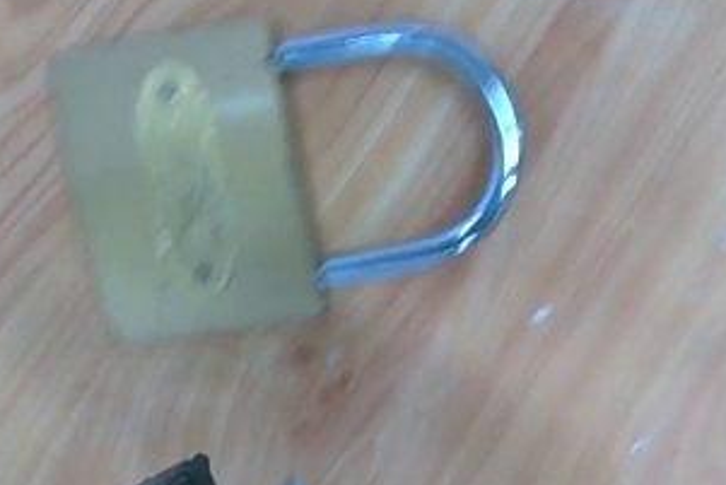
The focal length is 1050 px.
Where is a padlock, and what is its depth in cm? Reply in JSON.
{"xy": [177, 136], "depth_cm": 22.8}
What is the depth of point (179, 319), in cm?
23.8
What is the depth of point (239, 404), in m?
0.256
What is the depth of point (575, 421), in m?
0.256
